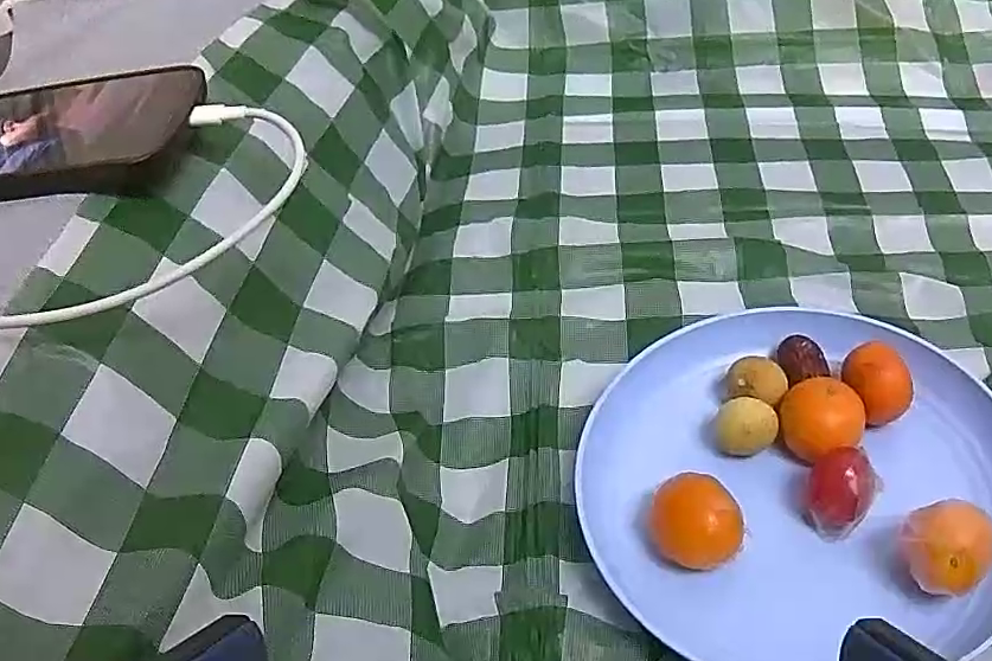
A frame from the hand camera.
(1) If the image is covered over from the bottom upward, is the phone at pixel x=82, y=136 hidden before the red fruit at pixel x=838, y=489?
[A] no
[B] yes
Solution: A
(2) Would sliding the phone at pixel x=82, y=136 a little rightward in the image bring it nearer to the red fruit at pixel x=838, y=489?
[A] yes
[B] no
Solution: A
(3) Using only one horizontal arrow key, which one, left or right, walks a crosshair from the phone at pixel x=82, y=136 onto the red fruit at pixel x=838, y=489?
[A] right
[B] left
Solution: A
